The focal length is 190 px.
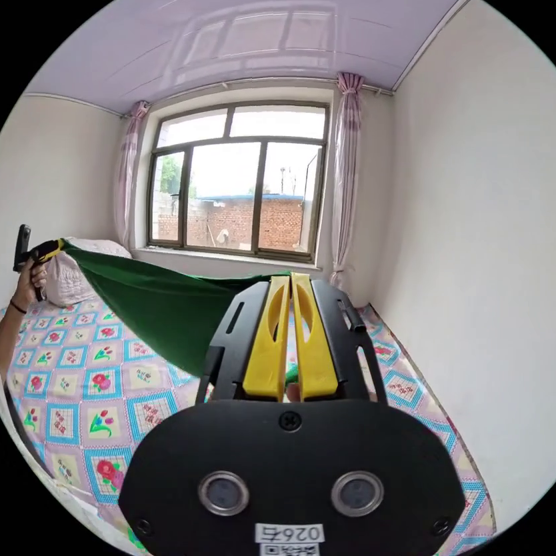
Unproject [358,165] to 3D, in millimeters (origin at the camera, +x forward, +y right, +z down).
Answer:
(1499, 731, -1070)

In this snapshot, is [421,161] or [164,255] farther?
[164,255]

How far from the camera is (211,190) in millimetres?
2114

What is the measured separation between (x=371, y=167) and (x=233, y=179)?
1518 mm

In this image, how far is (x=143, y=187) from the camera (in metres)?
2.121

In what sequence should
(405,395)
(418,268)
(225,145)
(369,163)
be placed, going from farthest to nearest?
(225,145) > (369,163) > (418,268) > (405,395)

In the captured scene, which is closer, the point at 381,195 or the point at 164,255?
the point at 381,195

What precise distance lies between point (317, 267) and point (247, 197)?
1.137 m

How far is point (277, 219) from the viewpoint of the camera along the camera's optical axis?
6.975 feet

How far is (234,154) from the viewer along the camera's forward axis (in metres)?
1.962

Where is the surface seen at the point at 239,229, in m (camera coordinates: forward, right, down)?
(2.204, -0.462, -0.573)

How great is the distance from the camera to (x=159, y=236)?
7.811 feet

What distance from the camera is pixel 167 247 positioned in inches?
91.92

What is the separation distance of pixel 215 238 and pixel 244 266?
1.876 ft

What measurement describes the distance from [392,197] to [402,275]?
77.3 cm

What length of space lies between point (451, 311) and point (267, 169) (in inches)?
84.96

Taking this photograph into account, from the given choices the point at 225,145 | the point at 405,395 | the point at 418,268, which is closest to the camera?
the point at 405,395

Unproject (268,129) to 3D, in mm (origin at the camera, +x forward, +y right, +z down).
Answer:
(1834, -152, -1736)

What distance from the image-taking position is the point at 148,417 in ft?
2.063

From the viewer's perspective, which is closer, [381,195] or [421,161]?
[421,161]

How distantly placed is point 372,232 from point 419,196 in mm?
696

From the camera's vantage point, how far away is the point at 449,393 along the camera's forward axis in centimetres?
62.6

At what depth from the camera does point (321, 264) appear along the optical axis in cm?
205.1
